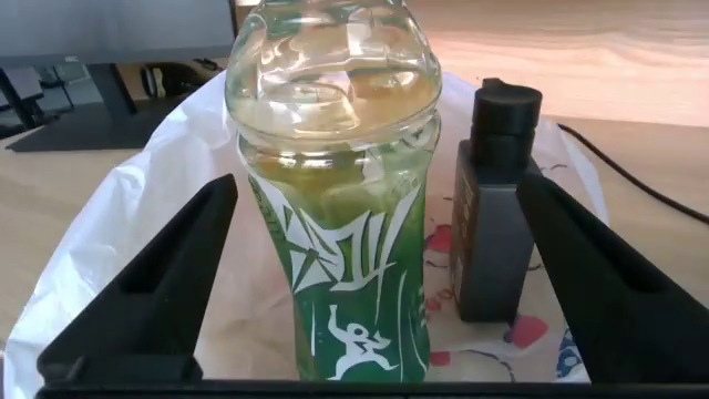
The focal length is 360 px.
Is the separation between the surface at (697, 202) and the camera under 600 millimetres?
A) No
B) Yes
B) Yes
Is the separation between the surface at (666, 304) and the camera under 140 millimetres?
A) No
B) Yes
B) Yes
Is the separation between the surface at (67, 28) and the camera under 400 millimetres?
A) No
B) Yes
A) No
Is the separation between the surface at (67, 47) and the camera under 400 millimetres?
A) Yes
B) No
B) No
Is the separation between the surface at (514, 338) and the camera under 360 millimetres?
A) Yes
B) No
A) Yes
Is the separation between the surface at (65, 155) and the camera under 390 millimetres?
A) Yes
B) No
B) No
